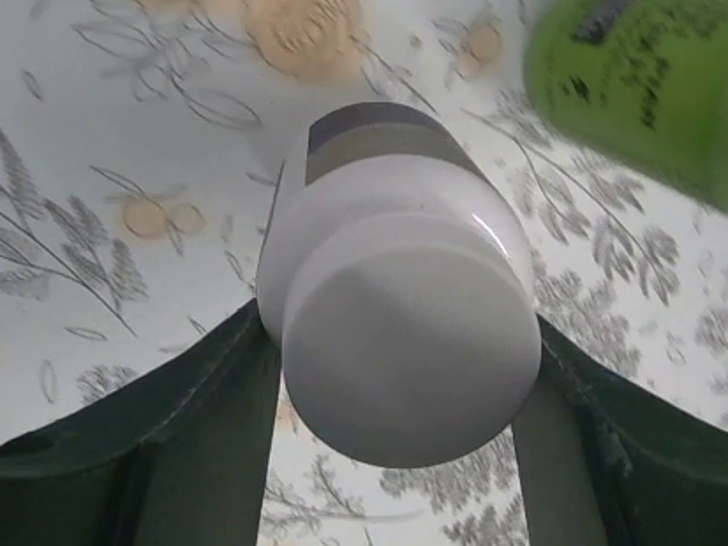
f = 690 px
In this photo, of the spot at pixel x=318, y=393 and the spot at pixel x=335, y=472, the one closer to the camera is the spot at pixel x=318, y=393.
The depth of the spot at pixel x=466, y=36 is 7.5in.
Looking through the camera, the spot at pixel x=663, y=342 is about 10.1in away.
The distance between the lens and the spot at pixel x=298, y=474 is 9.4in.
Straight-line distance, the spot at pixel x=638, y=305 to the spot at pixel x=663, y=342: 0.9in.
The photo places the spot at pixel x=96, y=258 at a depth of 7.5in.
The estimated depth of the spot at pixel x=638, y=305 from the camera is 9.7in.
